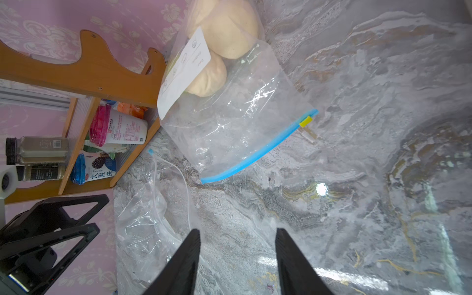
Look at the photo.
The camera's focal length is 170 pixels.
In the wrist camera image, what side-to-side and up-down translation aligns the tool tip with the yellow slider @ (305, 121) (mm)? Digits only. Use signs: + is right and up.
=> 91, 14
if the hand moves 300 millimetres straight ahead, does it still fall short of the yellow slider @ (305, 121)
Return a boolean.
=> false
